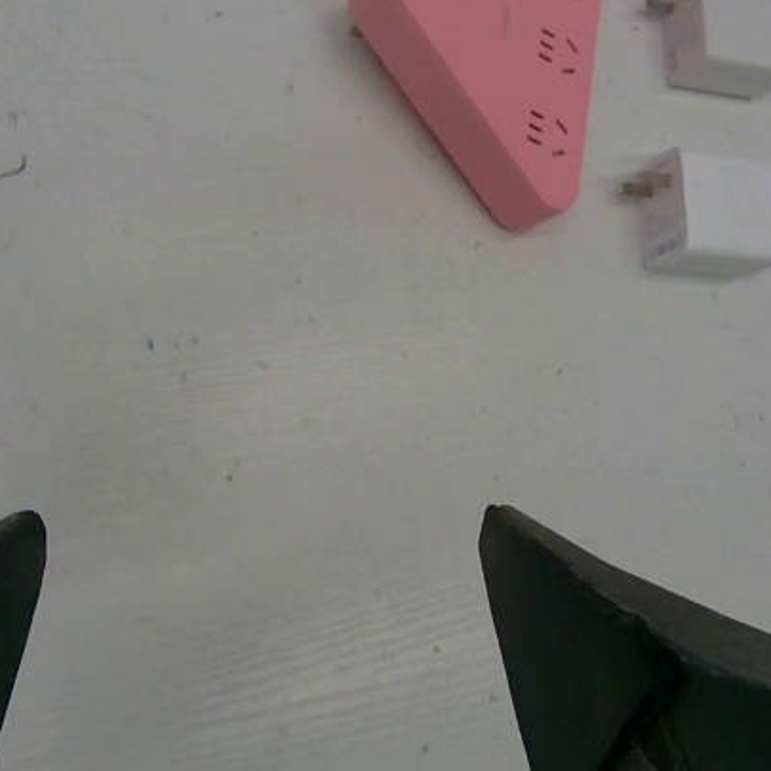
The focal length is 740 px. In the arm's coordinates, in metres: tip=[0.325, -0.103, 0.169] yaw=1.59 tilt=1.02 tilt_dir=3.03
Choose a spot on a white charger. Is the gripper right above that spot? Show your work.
White charger: pixel (709, 208)
Spot straight below the gripper: (197, 520)
Offset right in the picture ≈ 0.230 m
Offset up in the picture ≈ 0.145 m
Picture right, in the arm's axes = (cos(yaw), sin(yaw)) = (cos(1.59), sin(1.59)) = (-0.019, 1.000)
Picture up, in the arm's axes = (-sin(yaw), cos(yaw)) = (-1.000, -0.019)
Move = offset right × picture right + offset up × picture up = 0.230 × (-0.019, 1.000) + 0.145 × (-1.000, -0.019) = (-0.149, 0.227) m
New position = tip + move = (0.325, -0.103) + (-0.149, 0.227) = (0.176, 0.124) m
Distance to move = √((-0.149)² + 0.227²) = 0.272 m
Lined up (within 0.02 m)? 0.272 ≥ 0.02, so no
